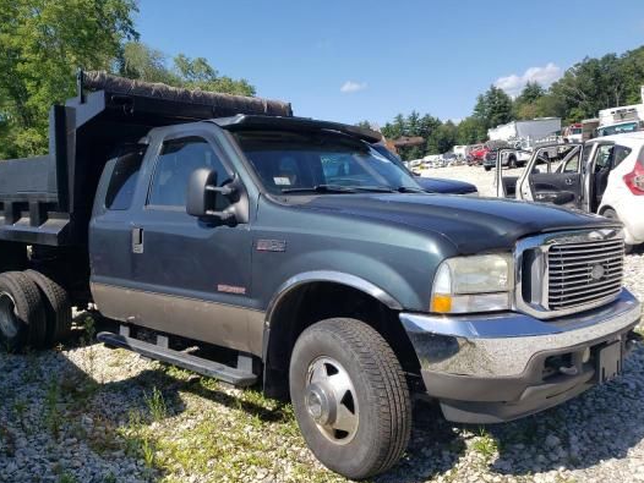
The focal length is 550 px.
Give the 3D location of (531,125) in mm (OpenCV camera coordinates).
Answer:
(17477, -9678, 47129)

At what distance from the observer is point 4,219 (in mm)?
5620

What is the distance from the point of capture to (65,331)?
5.44 metres

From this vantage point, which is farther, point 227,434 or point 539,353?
point 227,434

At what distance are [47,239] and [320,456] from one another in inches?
129

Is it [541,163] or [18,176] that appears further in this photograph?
[541,163]

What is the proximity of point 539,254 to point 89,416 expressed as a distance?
10.8ft

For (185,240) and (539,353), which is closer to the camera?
(539,353)

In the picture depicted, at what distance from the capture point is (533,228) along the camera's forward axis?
2807 millimetres

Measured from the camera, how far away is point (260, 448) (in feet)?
11.2

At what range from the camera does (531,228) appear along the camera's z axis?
280 centimetres

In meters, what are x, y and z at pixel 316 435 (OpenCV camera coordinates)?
(-0.03, 1.10, 3.11)

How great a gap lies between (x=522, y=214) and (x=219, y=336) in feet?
6.63

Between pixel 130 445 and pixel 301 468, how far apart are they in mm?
1170

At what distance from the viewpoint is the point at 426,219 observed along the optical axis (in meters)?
2.89

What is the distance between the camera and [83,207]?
4.85m

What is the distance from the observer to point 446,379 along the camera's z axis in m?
2.63

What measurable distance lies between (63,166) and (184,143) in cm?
143

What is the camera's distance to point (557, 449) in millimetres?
3339

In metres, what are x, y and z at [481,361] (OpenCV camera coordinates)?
(0.73, 0.55, 2.55)

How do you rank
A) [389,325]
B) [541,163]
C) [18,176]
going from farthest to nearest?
[541,163], [18,176], [389,325]

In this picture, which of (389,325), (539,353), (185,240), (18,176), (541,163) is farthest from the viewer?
(541,163)

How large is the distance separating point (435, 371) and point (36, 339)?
428cm
